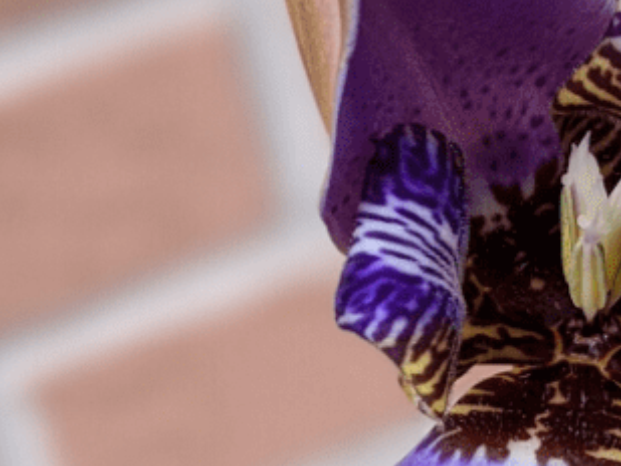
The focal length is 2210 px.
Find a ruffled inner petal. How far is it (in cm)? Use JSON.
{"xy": [410, 262], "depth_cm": 16.5}
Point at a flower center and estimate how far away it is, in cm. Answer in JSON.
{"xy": [601, 229], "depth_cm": 17.7}
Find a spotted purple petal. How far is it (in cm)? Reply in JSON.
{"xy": [451, 55], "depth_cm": 16.5}
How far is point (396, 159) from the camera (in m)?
0.167
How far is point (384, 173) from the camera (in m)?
0.166
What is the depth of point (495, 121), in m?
0.176
